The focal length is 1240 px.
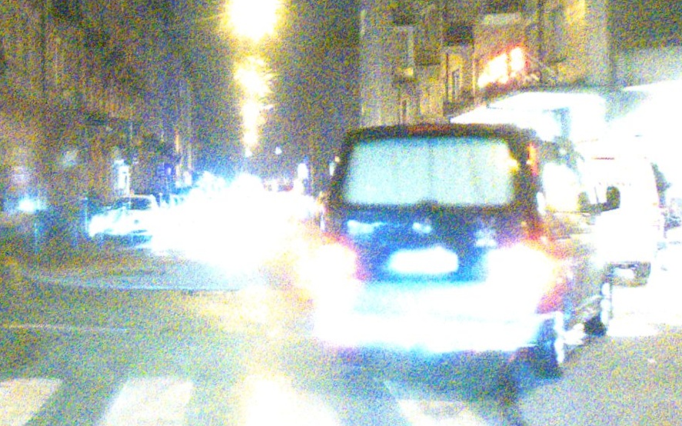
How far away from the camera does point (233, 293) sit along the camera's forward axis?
16.7 metres

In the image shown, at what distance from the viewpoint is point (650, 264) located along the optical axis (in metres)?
18.6

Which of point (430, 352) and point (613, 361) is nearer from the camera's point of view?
point (430, 352)

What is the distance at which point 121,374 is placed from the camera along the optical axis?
10.0m

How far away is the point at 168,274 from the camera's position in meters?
19.4

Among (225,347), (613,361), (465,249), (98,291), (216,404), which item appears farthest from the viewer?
(98,291)

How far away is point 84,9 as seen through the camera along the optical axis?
58.4m

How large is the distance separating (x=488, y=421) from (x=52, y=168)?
42408 mm

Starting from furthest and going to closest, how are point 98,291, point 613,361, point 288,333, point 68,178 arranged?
point 68,178
point 98,291
point 288,333
point 613,361

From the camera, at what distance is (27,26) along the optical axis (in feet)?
143

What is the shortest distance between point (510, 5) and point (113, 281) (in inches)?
936

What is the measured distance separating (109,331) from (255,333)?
61.3 inches

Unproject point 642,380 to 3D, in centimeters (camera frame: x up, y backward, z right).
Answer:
(-122, -967, 230)

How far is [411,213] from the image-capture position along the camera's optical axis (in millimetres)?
9365

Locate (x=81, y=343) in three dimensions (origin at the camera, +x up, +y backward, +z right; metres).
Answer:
(-1.19, -11.74, -2.48)

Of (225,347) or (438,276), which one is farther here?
(225,347)

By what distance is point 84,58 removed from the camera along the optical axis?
5837cm

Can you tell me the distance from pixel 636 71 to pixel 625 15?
1.66 metres

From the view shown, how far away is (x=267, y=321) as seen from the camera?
44.8 feet

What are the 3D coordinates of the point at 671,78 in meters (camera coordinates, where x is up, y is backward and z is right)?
(2.94, -28.88, 7.56)

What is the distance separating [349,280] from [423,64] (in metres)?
46.4

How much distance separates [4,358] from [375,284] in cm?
340

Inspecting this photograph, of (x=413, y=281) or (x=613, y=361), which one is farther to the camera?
(x=613, y=361)
